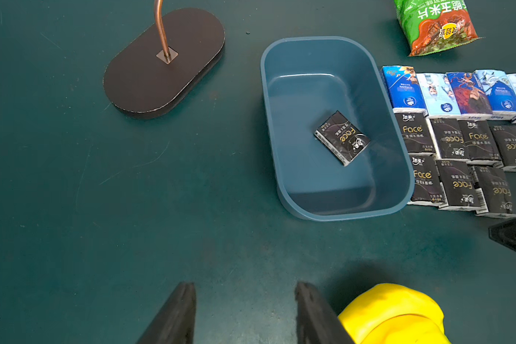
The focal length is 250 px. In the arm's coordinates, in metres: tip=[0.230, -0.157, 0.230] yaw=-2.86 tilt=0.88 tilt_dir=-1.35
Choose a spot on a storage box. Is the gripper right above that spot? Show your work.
Storage box: at (318, 39)
Spot straight below the gripper: (235, 281)
Error right in the picture ≈ 0.113 m
Error up in the picture ≈ 0.293 m
Picture right, in the arm's axes = (cos(yaw), sin(yaw)) = (cos(-2.86), sin(-2.86)) = (-0.961, -0.278)
Picture up, in the arm's axes = (-sin(yaw), cos(yaw)) = (0.278, -0.961)
Move = error right × picture right + error up × picture up = 0.113 × (-0.961, -0.278) + 0.293 × (0.278, -0.961) = (-0.027, -0.313) m
Target = tip + move = (0.230, -0.157) + (-0.027, -0.313) = (0.203, -0.470) m
Length of the move = √((-0.027)² + (-0.313)²) = 0.314 m
Lined up (within 0.02 m)? 0.314 ≥ 0.02, so no
